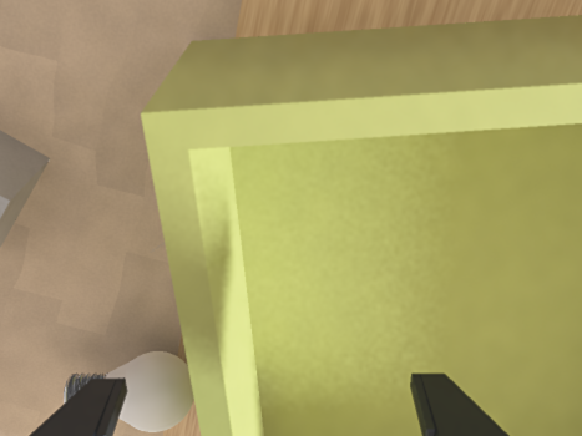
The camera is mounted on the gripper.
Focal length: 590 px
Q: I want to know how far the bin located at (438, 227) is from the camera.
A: Around 19.9 cm.
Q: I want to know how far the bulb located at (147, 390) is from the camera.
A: Around 20.1 cm.
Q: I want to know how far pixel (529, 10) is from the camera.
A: Around 17.0 cm.
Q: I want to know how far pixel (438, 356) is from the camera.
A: Around 22.5 cm.
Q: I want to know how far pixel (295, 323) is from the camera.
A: Around 21.6 cm.
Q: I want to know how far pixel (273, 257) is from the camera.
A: Around 20.3 cm.
